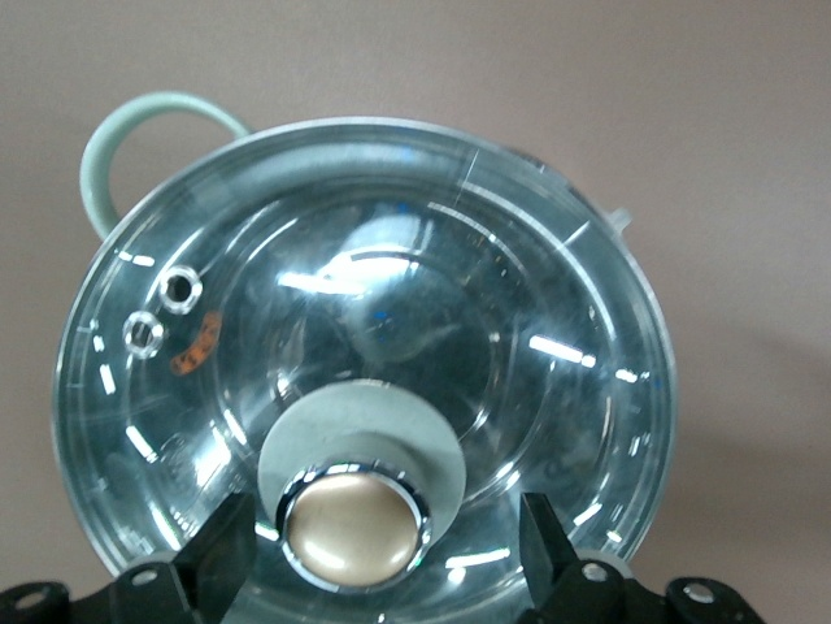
Measure how far the brass knob is from the gripper's fingertips. Reply in plain English. Answer: The fingertips are 24 millimetres from the brass knob.
